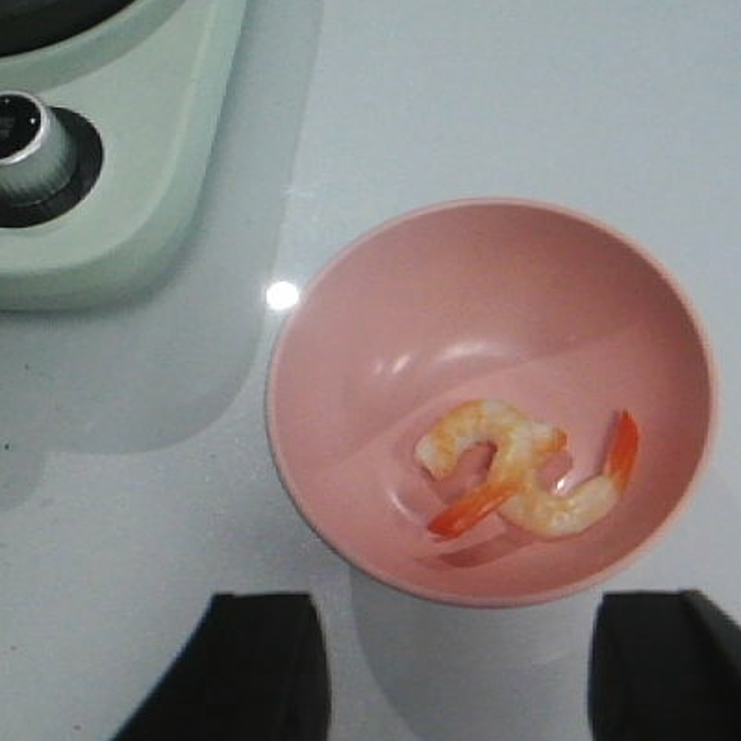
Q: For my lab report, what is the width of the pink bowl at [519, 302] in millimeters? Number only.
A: 132
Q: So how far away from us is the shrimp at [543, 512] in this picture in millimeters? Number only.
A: 296
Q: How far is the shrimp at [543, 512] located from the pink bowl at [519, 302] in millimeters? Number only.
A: 74
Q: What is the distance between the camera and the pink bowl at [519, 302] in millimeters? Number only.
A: 318
